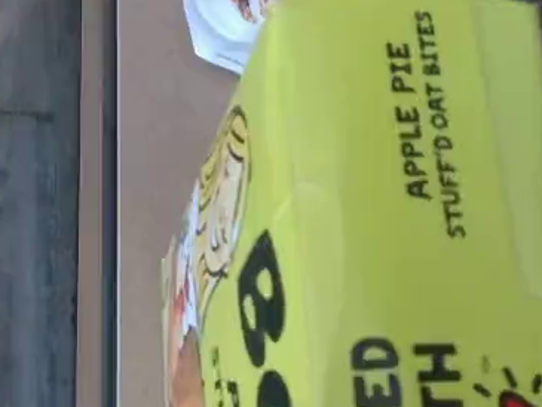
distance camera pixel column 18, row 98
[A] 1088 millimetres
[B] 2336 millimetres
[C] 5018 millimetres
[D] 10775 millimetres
A
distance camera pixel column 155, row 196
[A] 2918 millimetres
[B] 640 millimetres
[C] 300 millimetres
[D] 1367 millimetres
C
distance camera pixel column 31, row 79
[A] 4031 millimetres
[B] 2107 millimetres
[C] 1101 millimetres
C
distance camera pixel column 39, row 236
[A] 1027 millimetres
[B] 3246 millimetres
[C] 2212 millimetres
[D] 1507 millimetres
A
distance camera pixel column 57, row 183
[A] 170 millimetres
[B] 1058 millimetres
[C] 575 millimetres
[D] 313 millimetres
B
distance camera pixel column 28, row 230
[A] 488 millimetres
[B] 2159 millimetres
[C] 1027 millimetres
C
